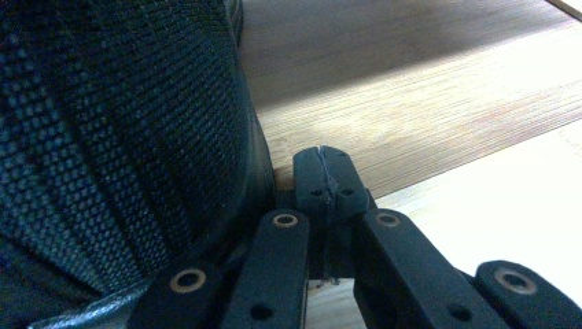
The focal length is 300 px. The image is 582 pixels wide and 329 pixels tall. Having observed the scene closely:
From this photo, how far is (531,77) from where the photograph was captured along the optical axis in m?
0.15

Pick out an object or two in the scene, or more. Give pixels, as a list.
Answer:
- black mesh shoe [117, 137]

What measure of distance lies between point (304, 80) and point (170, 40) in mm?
98

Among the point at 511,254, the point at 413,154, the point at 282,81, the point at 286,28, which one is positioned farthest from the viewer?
the point at 286,28

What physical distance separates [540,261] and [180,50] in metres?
0.13

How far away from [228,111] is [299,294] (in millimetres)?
46

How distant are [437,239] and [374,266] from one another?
59 millimetres

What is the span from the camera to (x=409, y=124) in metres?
0.14

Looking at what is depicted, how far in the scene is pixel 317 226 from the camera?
7.7 centimetres

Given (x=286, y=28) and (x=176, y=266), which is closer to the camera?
(x=176, y=266)

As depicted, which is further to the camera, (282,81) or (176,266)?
(282,81)

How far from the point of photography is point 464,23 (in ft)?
0.58

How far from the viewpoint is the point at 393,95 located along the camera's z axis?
146 mm

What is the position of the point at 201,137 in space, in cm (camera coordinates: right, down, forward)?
(-2.0, -0.6, 6.7)

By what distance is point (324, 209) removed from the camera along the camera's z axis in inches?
3.00

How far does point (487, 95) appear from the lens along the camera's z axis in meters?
0.15

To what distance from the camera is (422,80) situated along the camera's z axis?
15.2 cm

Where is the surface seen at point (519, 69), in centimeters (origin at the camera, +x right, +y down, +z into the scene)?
(12.1, -5.1, 15.7)
